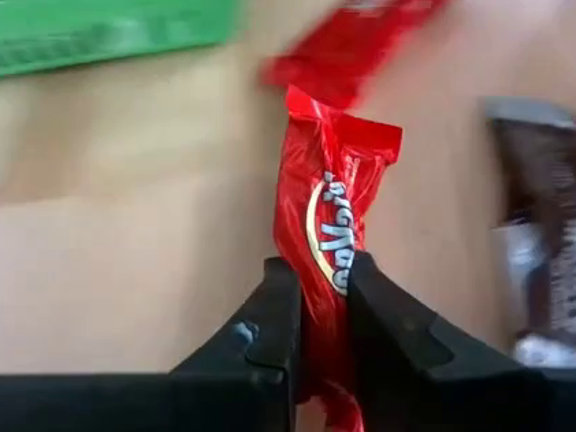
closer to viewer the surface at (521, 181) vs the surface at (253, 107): the surface at (521, 181)
